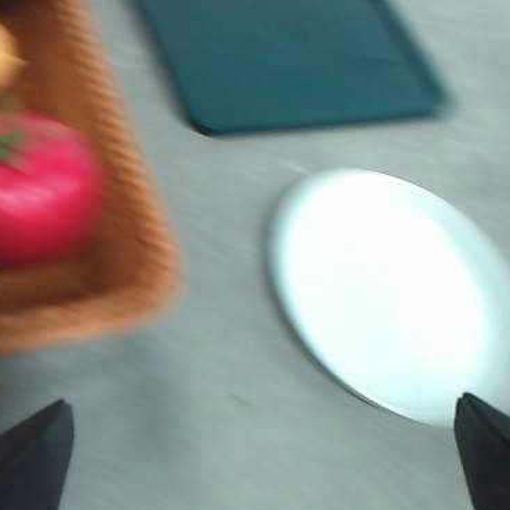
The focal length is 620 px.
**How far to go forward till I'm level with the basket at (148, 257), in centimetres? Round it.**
19

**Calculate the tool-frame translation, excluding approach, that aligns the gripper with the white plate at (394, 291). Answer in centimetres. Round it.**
9 to the right, 10 down

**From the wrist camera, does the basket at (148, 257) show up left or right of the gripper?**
left

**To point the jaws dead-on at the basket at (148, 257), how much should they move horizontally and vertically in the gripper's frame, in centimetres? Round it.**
6 to the left, 4 down

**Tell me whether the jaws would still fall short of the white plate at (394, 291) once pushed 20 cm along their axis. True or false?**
True

